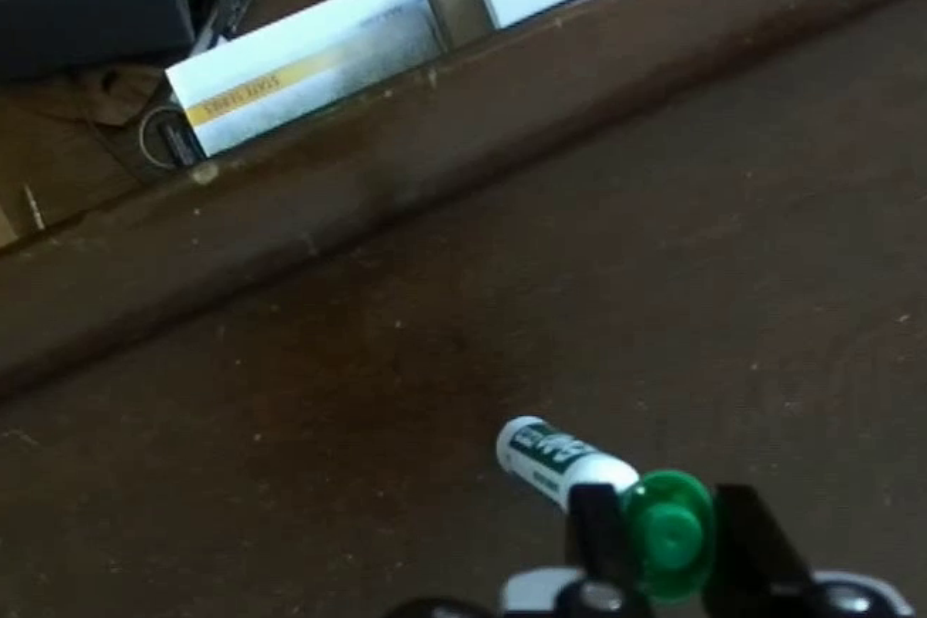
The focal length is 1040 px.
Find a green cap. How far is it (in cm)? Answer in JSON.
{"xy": [669, 536], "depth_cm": 16.0}
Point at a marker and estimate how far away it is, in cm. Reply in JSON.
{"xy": [548, 459], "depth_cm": 26.6}
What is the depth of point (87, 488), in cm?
29.4
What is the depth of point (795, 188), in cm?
31.0
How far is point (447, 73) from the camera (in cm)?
26.6
